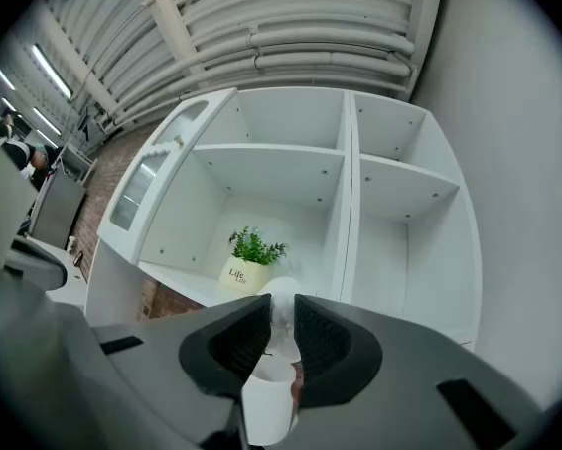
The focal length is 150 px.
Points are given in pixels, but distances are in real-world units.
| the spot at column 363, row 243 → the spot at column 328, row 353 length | 0.441 metres |
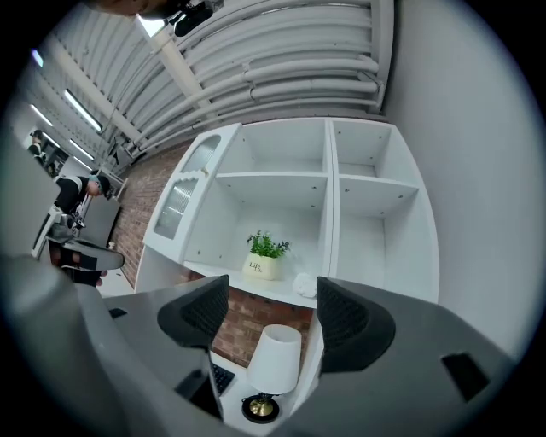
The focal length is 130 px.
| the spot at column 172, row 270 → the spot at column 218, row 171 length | 0.560 metres |
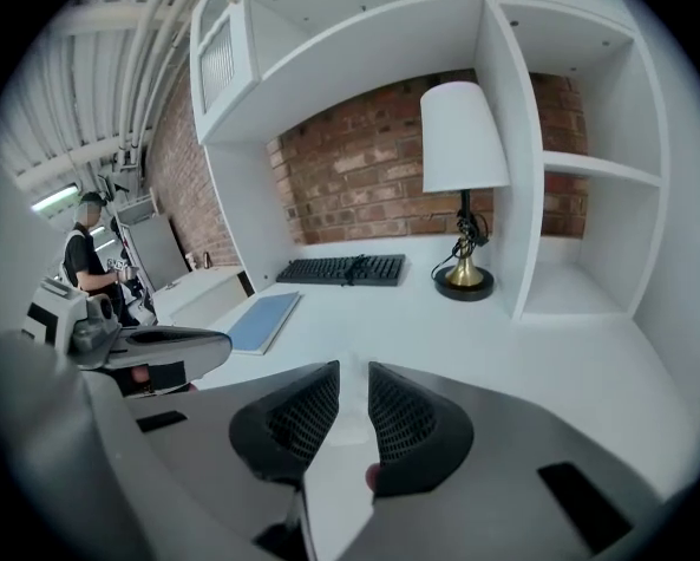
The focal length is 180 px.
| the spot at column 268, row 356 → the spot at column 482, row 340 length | 0.369 metres |
